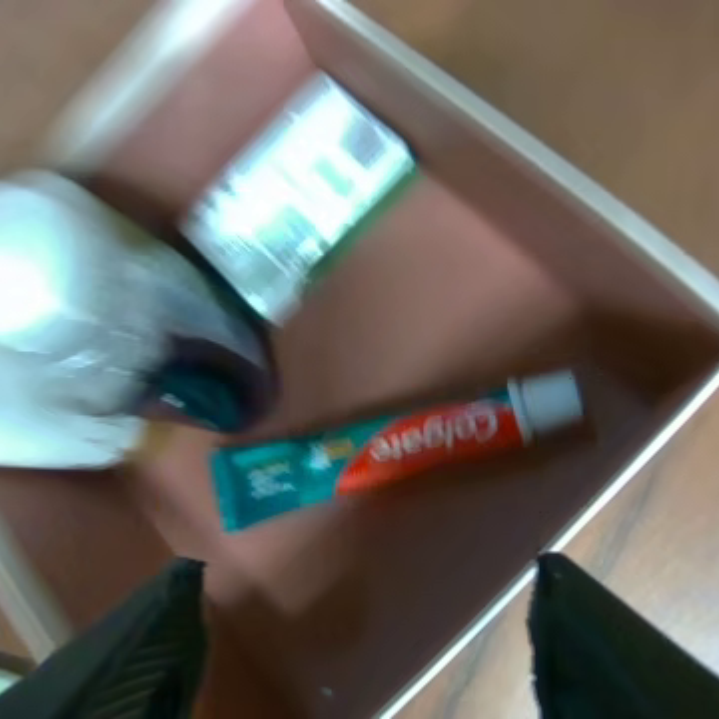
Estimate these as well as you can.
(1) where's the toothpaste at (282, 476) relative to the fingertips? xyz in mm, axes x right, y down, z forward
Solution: (-26, 11, 154)
